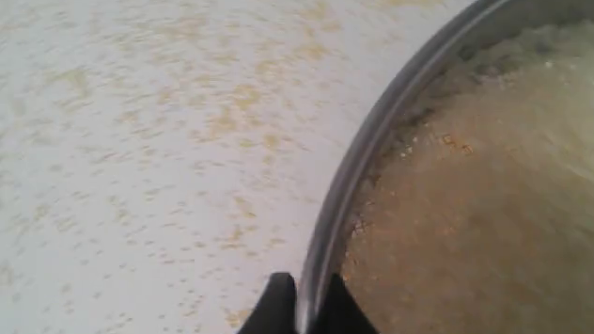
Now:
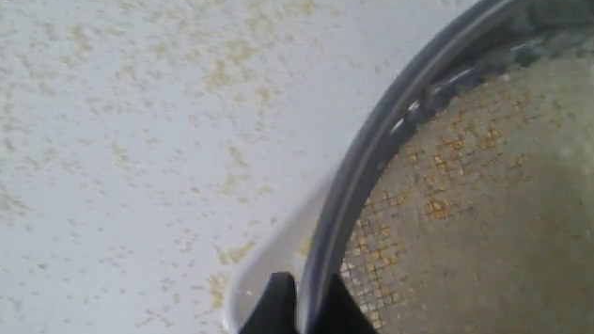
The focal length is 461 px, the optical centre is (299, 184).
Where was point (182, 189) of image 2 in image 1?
[186, 241]
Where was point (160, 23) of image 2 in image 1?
[164, 67]
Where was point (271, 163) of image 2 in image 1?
[280, 211]
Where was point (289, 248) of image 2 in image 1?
hidden
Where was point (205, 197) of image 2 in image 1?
[210, 248]
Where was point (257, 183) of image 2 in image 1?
[266, 234]
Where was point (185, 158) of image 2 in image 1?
[189, 207]
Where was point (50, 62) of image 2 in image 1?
[46, 106]
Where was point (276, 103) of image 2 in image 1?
[285, 149]
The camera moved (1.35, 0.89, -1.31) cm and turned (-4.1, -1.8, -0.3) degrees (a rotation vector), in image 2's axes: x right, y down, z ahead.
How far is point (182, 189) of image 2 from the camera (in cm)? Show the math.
In image 1: (186, 241)
Lens distortion: small
With the camera's turn undone = (186, 241) rotated by (4.1, 1.8, 0.3) degrees = (202, 207)
Shift in x = 202 - 182 = 20 px
Pixels from centre = 202 - 299 = -97 px
Depth = (focal length * move right - pixels from centre * move ahead) / shift = (461 * 1.35 - (-97) * (-1.31)) / 20 = (622.35 - 127.07) / 20 = 495.28 / 20 = 24.8 cm
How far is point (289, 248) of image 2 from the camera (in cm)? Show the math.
In image 1: hidden, so can't triangulate
Depth by eye ~ 24.6 cm
